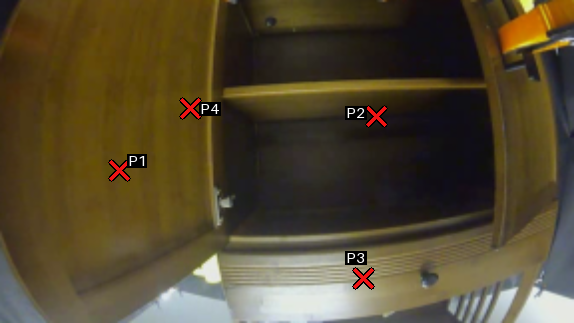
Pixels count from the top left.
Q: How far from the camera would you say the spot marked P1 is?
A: ~16.9 cm
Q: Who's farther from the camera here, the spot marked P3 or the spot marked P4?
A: The spot marked P3
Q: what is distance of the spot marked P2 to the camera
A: ~66.3 cm
